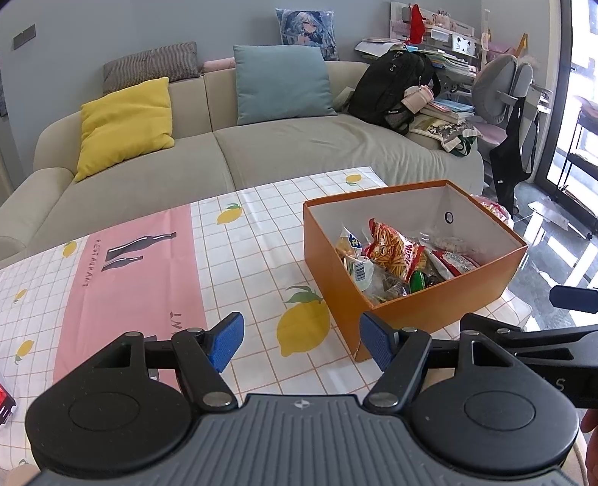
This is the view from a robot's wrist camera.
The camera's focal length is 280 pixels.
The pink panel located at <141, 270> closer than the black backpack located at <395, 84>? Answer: yep
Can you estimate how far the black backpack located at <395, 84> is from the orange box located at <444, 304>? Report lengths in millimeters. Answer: 1065 millimetres
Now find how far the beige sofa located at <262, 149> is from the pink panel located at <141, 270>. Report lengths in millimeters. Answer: 583 millimetres
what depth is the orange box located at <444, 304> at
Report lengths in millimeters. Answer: 317 millimetres
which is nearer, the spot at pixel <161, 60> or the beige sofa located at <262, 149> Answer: the beige sofa located at <262, 149>
